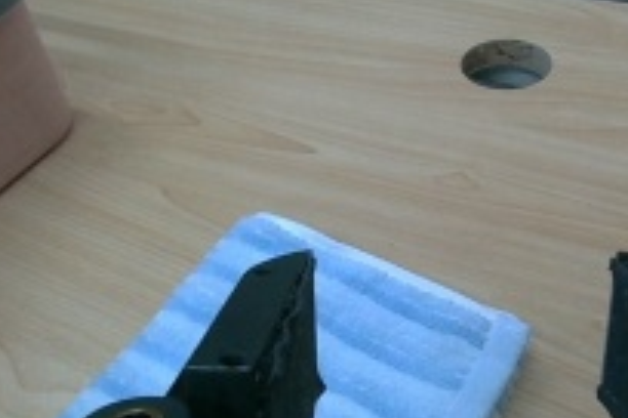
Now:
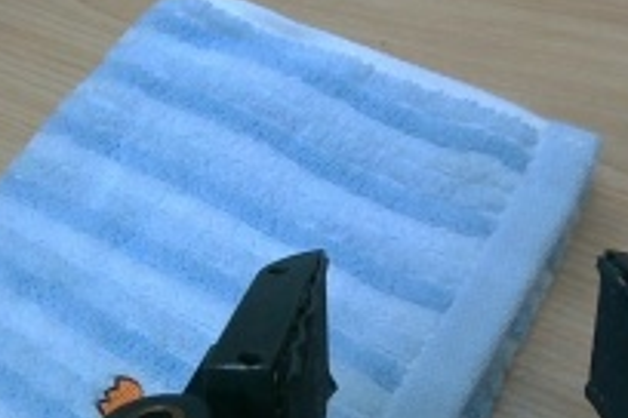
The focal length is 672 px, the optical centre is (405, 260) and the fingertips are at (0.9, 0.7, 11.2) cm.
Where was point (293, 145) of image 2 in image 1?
[335, 325]
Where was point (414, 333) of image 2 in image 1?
out of view
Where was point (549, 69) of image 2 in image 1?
[502, 268]
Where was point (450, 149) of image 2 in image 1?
[436, 331]
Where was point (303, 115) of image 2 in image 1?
[341, 305]
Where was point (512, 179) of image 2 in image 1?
[474, 353]
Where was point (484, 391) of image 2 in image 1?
out of view
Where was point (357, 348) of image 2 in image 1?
out of view
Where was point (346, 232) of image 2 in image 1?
[369, 384]
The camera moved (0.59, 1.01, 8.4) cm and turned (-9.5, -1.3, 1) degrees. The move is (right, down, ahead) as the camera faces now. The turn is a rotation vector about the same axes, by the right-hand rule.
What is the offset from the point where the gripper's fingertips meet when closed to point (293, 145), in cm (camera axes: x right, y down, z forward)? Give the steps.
Match in image 1: (335, 325)
Lens distortion: small
Corrected for the turn = (335, 325) rotated by (9.5, 1.3, -1) degrees = (351, 214)
Shift in y = 214 - 145 = 69 px
Pixels from centre = 214 - 260 = -46 px
Depth = (focal length * move down - pixels from centre * move ahead) / shift = (672 * 1.01 - (-46) * 8.4) / 69 = (678.72 - (-386.4)) / 69 = 1065.12 / 69 = 15.4 cm
Right of the camera = (x - centre x) * depth / focal length = (293 - 405) * 15.4 / 672 = -2.6 cm
Down from the camera = (y - centre y) * depth / focal length = (145 - 260) * 15.4 / 672 = -2.6 cm
Offset = (right, down, depth) - fingertips = (-2.6, -2.6, 15.4) - (0.9, 0.7, 11.2) = (-3.5, -3.3, 4.2) cm
Between the fingers? no
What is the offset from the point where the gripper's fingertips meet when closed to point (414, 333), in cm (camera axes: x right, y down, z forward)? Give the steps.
Match in image 1: out of view, so can't triangulate
Depth by eye ~ 12.4 cm
Right of the camera = (x - centre x) * depth / focal length = (414 - 405) * 12.4 / 672 = 0.2 cm
Down from the camera = (y - centre y) * depth / focal length = (333 - 260) * 12.4 / 672 = 1.3 cm
Offset = (right, down, depth) - fingertips = (0.2, 1.3, 12.4) - (0.9, 0.7, 11.2) = (-0.7, 0.6, 1.2) cm
Between the fingers? maybe
